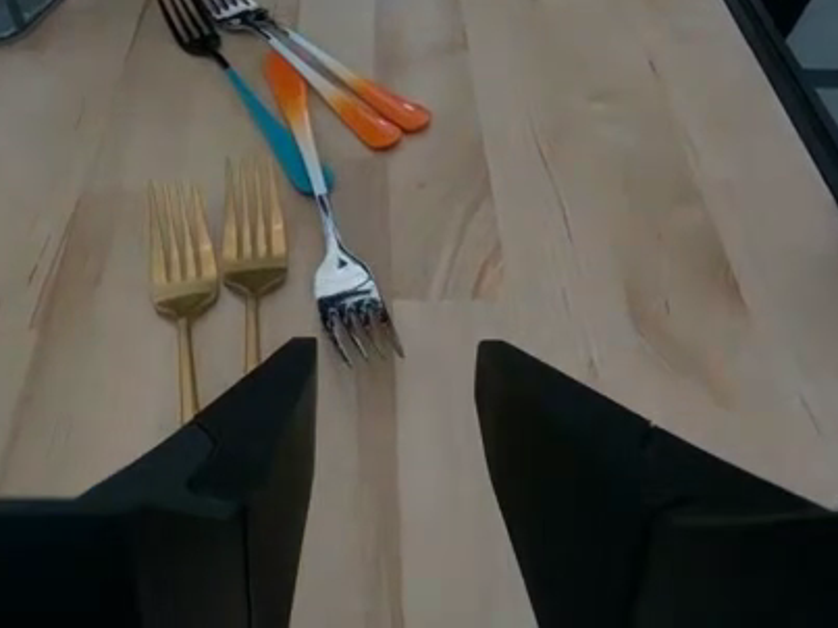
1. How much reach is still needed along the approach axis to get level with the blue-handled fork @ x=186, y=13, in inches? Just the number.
12
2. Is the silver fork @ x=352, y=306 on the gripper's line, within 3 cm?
No.
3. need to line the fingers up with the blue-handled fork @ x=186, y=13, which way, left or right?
left
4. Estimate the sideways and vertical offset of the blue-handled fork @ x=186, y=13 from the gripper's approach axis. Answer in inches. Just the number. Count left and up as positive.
[+4, +2]
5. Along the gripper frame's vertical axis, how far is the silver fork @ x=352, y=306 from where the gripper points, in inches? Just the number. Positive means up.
-2
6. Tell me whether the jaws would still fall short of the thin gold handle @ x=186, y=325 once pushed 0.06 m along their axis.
Yes.
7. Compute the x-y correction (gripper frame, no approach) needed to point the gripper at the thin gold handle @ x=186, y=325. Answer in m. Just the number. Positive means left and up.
[+0.07, -0.06]
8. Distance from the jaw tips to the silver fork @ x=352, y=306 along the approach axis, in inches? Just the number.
6
